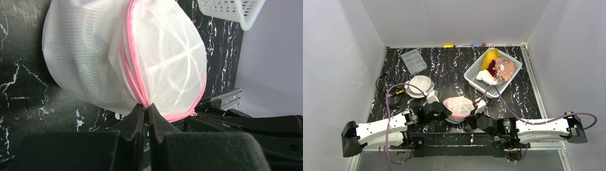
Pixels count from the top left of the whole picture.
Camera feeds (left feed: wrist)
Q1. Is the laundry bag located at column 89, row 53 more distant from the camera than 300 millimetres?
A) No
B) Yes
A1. A

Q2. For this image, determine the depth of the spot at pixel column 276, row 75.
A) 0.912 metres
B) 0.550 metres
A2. B

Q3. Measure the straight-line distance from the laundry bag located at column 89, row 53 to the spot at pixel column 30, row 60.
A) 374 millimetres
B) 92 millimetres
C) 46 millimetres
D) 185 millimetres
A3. B

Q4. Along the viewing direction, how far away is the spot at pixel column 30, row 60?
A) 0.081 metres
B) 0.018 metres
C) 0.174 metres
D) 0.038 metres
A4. C

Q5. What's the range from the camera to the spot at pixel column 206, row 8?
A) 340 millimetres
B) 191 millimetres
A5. A

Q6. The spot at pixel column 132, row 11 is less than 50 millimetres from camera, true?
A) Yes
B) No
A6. B

